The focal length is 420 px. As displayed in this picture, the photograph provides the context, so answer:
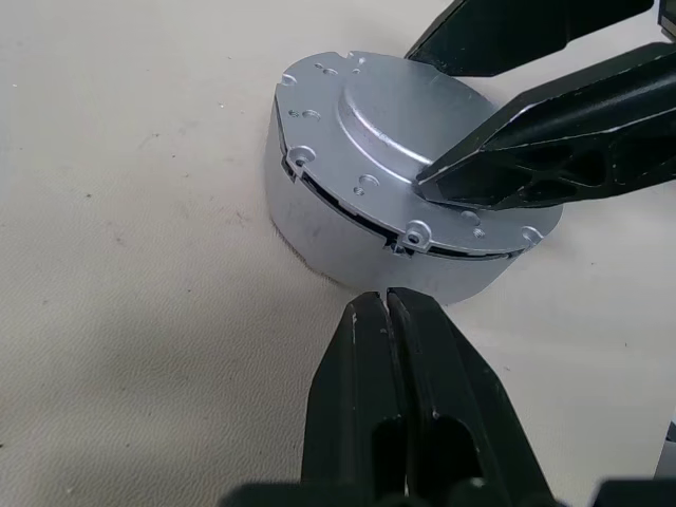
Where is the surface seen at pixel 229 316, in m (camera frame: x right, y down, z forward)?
(-0.030, 0.017, 0.116)

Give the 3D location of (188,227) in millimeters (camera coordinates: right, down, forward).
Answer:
(-46, -9, 128)

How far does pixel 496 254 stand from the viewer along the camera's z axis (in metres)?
0.111

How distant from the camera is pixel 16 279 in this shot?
0.105m

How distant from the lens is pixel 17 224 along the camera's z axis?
0.368 ft

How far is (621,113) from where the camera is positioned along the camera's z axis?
3.07 inches

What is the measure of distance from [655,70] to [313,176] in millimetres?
73

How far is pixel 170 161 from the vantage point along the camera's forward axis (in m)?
0.139

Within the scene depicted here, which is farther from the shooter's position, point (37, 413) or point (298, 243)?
point (298, 243)

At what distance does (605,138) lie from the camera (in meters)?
0.080

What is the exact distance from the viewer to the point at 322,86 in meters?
0.126

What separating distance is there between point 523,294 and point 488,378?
9.3 cm

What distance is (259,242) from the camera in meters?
0.132

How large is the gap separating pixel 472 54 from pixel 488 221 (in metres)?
0.063

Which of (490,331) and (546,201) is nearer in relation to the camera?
(546,201)

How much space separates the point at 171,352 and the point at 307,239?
0.047m

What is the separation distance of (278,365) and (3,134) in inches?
4.30

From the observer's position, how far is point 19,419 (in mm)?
90

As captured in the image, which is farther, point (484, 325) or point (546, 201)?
point (484, 325)

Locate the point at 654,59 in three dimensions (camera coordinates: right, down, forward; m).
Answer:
(0.056, -0.035, 0.074)

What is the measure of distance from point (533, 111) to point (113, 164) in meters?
0.121
